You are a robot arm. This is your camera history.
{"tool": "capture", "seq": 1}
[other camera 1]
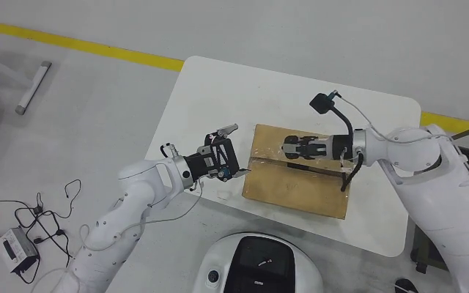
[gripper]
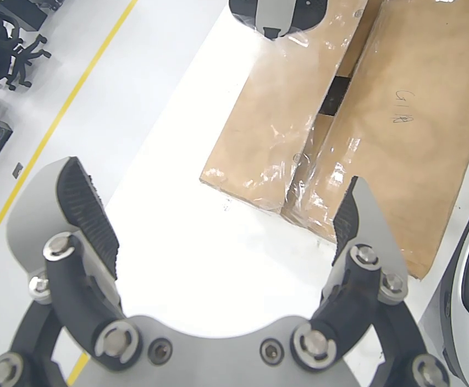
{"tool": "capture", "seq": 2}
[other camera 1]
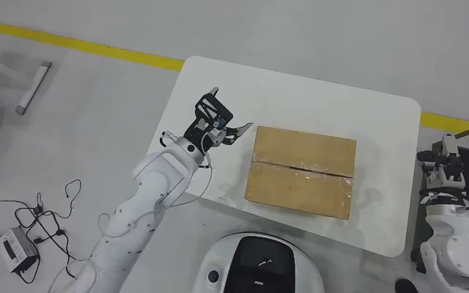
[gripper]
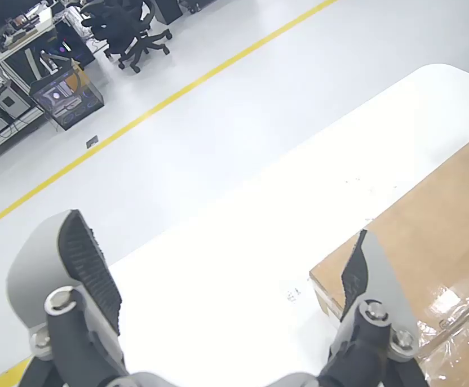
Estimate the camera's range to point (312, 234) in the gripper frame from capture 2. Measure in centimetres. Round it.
50 cm
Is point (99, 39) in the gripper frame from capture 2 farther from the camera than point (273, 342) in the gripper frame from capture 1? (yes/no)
Yes
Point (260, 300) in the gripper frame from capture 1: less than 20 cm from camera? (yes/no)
No
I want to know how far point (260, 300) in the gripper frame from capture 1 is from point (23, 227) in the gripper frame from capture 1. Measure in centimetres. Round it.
39 cm
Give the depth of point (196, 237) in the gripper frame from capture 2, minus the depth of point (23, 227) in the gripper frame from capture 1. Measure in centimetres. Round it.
50 cm
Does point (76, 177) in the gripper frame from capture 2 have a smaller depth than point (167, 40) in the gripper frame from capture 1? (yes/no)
No
